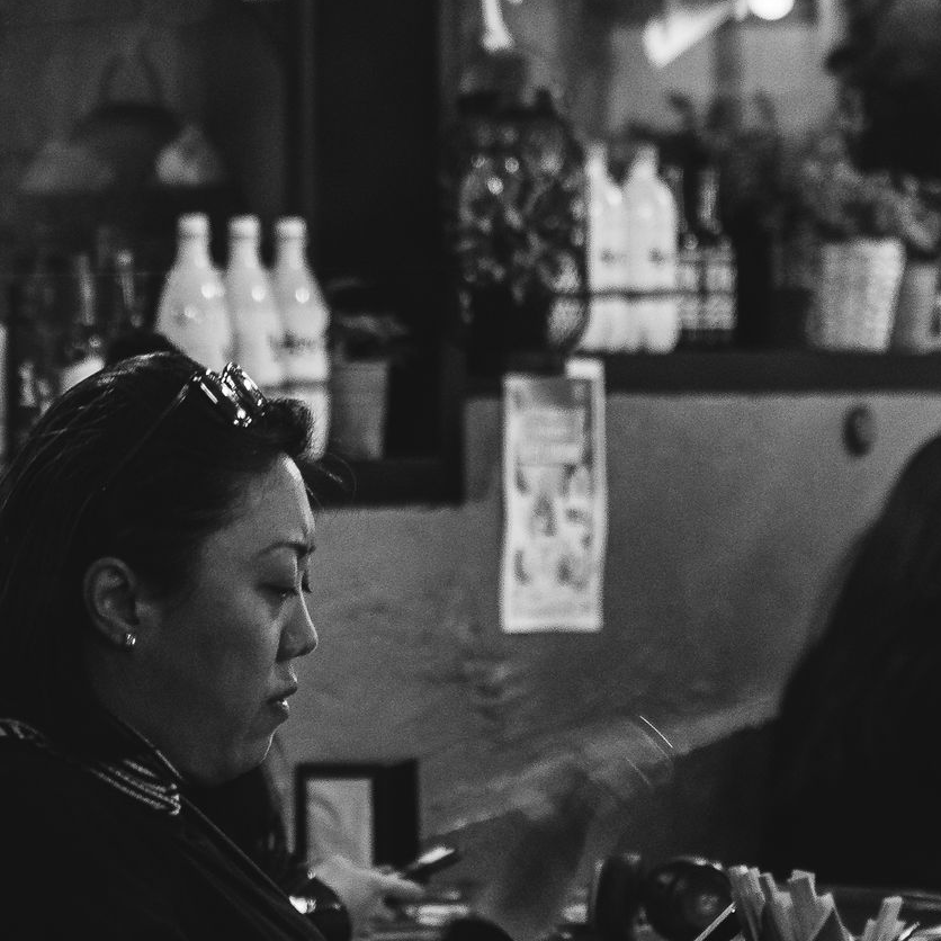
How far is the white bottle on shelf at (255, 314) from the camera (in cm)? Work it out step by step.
Opposite edges: (243, 215), (266, 391)
Actual size ≈ 28.6 cm
Size in pixels = √((266 - 243)² + (391 - 215)²) = 177 px
Focal length ≈ 3590 px
Distance = focal length · actual size / size in pixels = 3590 · 28.6 / 177 = 580.1 cm
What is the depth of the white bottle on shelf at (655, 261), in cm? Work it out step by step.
Opposite edges: (647, 145), (658, 352)
Actual size ≈ 38.0 cm
Size in pixels = √((658 - 647)² + (352 - 145)²) = 207 px
Distance = focal length · actual size / size in pixels = 3590 · 38.0 / 207 = 659.0 cm
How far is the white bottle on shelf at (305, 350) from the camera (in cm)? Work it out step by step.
Opposite edges: (291, 216), (317, 453)
Actual size ≈ 38.7 cm
Size in pixels = √((317 - 291)² + (453 - 216)²) = 238 px
Distance = focal length · actual size / size in pixels = 3590 · 38.7 / 238 = 583.8 cm
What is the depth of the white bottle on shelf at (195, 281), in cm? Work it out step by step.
Opposite edges: (188, 214), (208, 368)
Actual size ≈ 24.8 cm
Size in pixels = √((208 - 188)² + (368 - 214)²) = 155 px
Distance = focal length · actual size / size in pixels = 3590 · 24.8 / 155 = 574.4 cm
